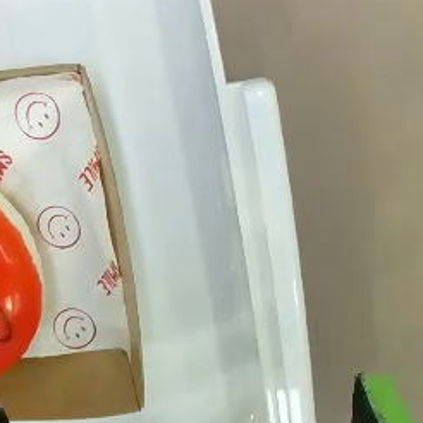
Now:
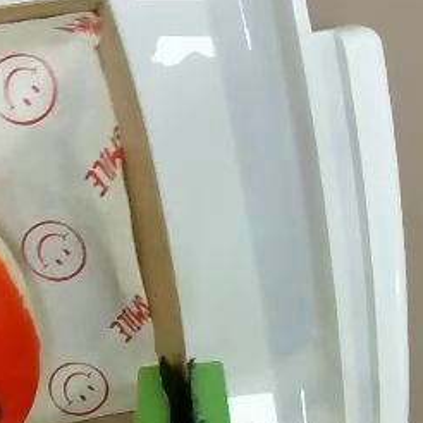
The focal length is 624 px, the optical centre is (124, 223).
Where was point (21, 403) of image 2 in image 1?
[27, 328]
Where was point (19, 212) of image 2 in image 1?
[35, 198]
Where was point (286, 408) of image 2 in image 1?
[222, 353]
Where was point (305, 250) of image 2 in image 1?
[232, 235]
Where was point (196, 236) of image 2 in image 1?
[156, 221]
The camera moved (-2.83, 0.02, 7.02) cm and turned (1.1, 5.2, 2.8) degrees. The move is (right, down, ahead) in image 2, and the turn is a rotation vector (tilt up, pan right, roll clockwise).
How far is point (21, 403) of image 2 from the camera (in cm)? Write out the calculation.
Match in image 1: (27, 328)
Lens distortion: too large to triangulate
Depth by eye ~ 15.0 cm
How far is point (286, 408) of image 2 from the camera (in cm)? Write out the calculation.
Match in image 1: (222, 353)
Lens distortion: too large to triangulate
Depth by eye ~ 17.5 cm
